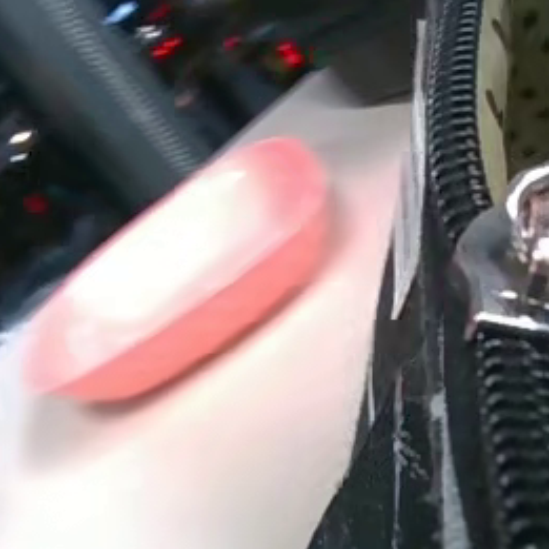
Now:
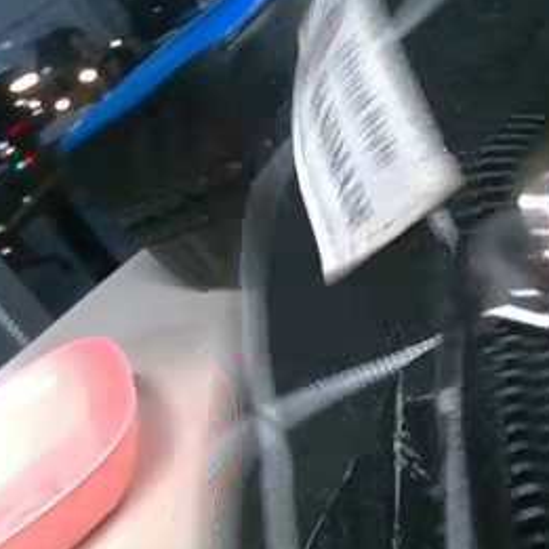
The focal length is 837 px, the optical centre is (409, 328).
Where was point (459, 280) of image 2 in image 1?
on the gripper
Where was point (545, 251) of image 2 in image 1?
moved
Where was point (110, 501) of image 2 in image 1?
[302, 269]
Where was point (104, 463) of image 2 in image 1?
[299, 228]
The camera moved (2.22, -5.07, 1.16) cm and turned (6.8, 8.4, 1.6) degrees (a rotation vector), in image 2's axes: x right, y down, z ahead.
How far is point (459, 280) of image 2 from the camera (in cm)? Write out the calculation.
Same point in image 1: it moves with the camera, so can't triangulate
Estimated depth: about 7.1 cm
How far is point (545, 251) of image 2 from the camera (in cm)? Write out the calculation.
Same point in image 1: it moved, so can't triangulate
Estimated depth: about 7.0 cm
